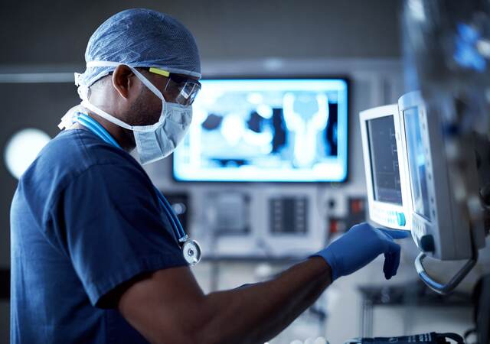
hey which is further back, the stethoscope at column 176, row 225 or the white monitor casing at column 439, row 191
stethoscope
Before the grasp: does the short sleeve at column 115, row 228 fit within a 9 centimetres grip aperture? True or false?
false
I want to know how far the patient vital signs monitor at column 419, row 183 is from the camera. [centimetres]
162.9
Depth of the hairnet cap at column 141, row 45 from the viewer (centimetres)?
181.0
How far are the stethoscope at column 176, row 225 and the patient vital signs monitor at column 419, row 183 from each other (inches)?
20.3
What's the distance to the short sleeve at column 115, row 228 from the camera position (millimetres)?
1511
